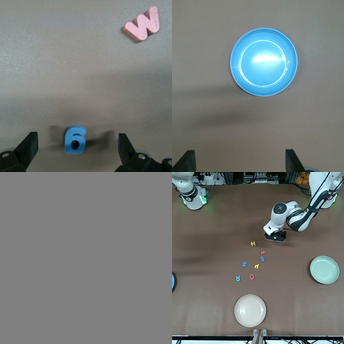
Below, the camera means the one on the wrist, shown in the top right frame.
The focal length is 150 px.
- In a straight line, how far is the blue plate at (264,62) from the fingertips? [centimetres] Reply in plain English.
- roughly 34.7 cm
